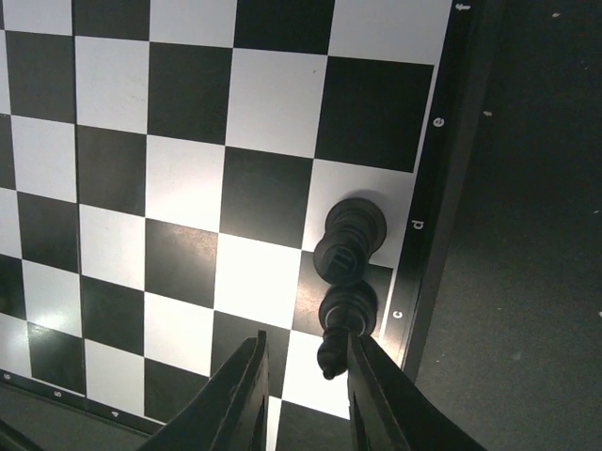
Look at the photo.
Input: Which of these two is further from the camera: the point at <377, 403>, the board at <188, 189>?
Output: the board at <188, 189>
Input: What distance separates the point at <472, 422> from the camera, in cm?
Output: about 14.3 centimeters
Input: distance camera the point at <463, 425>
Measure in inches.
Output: about 5.7 inches
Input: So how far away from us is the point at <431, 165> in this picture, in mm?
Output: about 111 millimeters
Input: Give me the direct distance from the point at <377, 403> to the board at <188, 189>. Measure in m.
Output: about 0.099 meters
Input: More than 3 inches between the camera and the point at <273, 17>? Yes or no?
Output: yes
